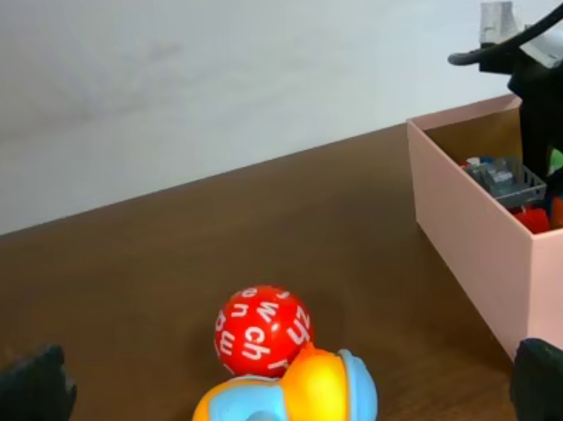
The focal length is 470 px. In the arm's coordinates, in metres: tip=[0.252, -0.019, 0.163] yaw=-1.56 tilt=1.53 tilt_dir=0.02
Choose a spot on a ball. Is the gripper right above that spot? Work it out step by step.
Ball: pixel (263, 330)
Spot straight below the gripper: below the image
Offset right in the image ≈ -0.046 m
Offset up in the image ≈ 0.147 m
Image right, in the arm's axes = (cos(yaw), sin(yaw)) = (cos(-1.56), sin(-1.56)) = (0.011, -1.000)
Image up, in the arm's axes = (-sin(yaw), cos(yaw)) = (1.000, 0.011)
Move = offset right × image right + offset up × image up = -0.046 × (0.011, -1.000) + 0.147 × (1.000, 0.011) = (0.146, 0.048) m
Goal = tip + move = (0.252, -0.019) + (0.146, 0.048) = (0.398, 0.029) m
Distance to move = √(0.146² + 0.048²) = 0.154 m
Lined up (within 0.02 m)? 0.154 ≥ 0.02, so no
